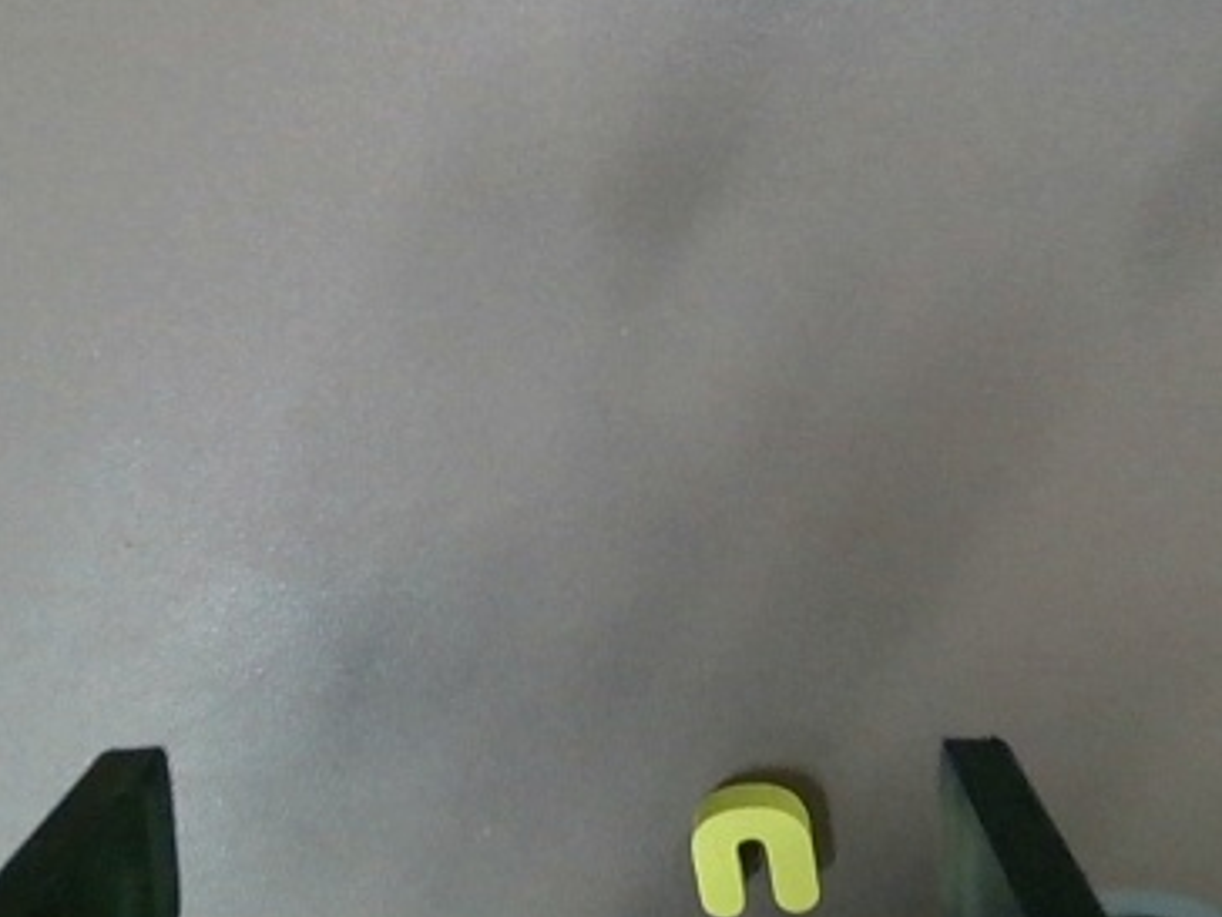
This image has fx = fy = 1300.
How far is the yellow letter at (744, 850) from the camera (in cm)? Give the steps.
Real size ~ 2.3 cm
Edges: (692, 855), (813, 844)
Size in pixels = sqrt((813 - 692)**2 + (855 - 844)**2) = 121 px
Distance from the camera = focal length * real size / size in pixels = 1300 * 2.3 / 121 = 24.7 cm
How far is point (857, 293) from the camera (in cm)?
23.0
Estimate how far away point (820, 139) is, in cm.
22.4
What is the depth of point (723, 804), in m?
0.251
